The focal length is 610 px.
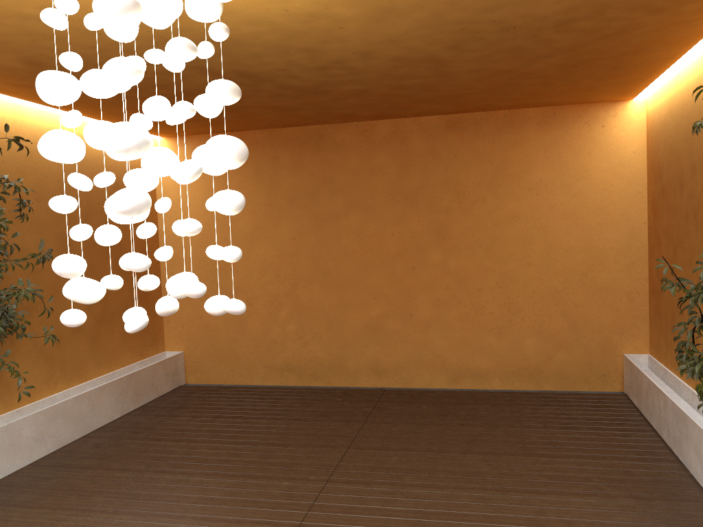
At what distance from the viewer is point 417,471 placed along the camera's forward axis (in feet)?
14.6

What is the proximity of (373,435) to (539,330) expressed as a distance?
2.32m

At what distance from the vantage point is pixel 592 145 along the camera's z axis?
20.6 feet

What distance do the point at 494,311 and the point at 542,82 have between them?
2481 millimetres

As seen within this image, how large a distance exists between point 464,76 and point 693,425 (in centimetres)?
308

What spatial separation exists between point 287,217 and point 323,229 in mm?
442

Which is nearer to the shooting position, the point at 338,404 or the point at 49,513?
the point at 49,513

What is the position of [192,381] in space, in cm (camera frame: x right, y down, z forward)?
(-194, 145, 743)

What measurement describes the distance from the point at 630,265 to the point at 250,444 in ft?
13.7

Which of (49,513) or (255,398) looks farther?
(255,398)

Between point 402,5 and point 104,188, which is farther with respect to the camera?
point 104,188

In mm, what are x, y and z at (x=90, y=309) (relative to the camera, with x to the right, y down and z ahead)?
(-2620, 466, 6123)

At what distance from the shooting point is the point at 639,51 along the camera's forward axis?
4391 mm

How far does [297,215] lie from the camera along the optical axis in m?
7.01

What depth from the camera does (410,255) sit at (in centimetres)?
675

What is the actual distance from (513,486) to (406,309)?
2.89m

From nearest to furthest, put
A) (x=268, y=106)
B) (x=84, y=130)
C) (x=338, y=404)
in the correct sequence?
(x=84, y=130) < (x=268, y=106) < (x=338, y=404)

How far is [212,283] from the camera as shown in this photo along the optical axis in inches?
287

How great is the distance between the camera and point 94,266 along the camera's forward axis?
619cm

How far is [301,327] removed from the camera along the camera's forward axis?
23.2 ft

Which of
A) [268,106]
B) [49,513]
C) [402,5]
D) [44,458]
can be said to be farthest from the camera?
[268,106]

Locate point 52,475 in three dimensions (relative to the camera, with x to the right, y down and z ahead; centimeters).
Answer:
(-228, 162, 465)

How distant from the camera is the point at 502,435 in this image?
5.15 m
